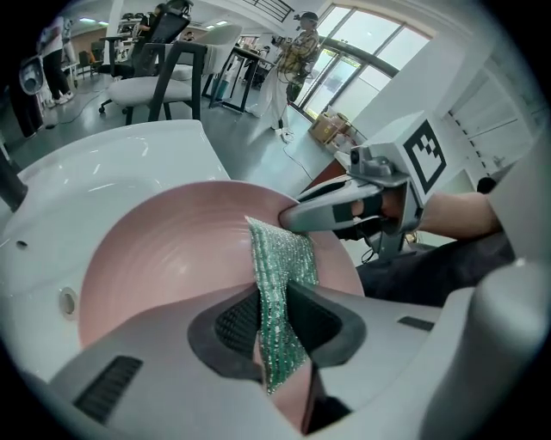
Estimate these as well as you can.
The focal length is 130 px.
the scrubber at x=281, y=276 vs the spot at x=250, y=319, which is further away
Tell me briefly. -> That would be the scrubber at x=281, y=276.
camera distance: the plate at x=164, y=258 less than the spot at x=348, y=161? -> Yes.
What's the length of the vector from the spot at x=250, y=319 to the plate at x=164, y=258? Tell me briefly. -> Approximately 8.7 centimetres.
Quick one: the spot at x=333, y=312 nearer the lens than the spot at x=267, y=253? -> Yes.
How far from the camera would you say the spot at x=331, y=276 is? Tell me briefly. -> The depth is 14.6 centimetres.
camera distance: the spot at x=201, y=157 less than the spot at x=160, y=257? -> No.
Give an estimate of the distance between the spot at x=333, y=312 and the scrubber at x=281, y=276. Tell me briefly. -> Looks like 5.5 centimetres.
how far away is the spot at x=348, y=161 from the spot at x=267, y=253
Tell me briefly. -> approx 72.9 centimetres
